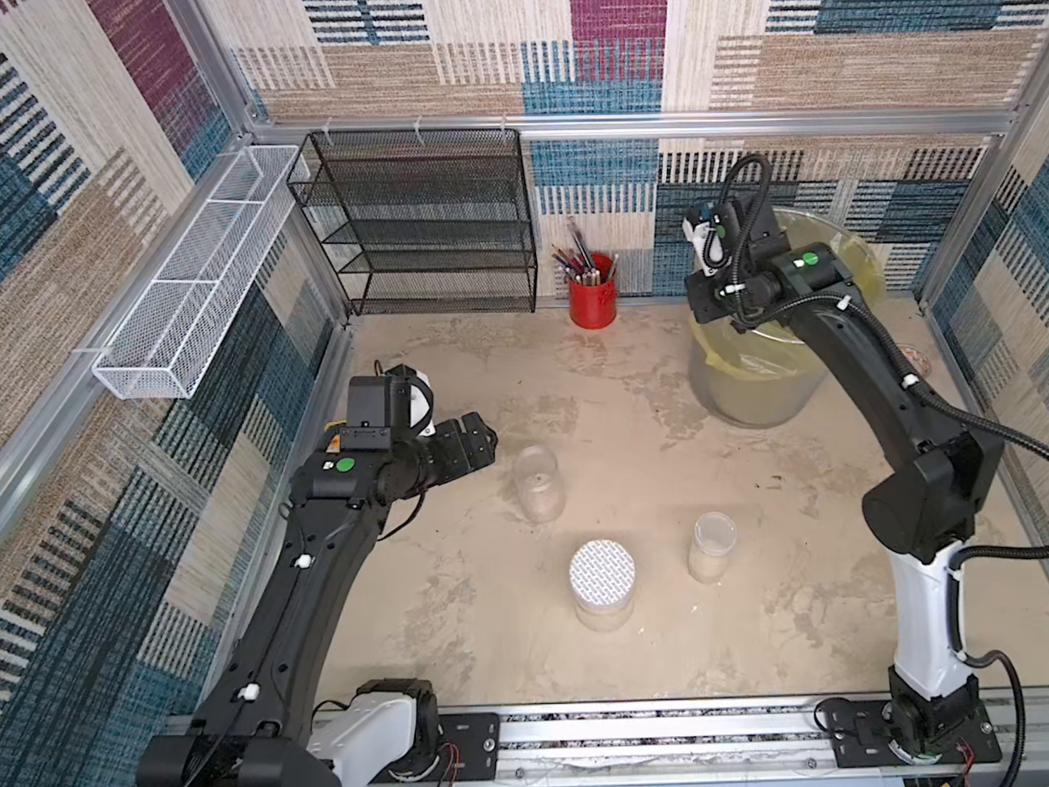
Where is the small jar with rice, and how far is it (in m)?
(710, 559), 0.849 m
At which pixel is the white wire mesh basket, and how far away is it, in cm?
(261, 187), 93.7 cm
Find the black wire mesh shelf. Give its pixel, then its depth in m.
(418, 221), 1.124 m
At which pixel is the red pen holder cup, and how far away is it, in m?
(592, 305), 1.160 m
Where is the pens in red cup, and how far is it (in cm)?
(576, 266), 114.2 cm
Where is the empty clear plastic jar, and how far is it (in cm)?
(542, 497), 91.6 cm
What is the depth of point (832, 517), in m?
0.944
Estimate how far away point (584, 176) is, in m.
1.059
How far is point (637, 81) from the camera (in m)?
0.922
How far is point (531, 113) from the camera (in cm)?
96.0
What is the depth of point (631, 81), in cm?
92.5
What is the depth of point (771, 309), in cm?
64.4
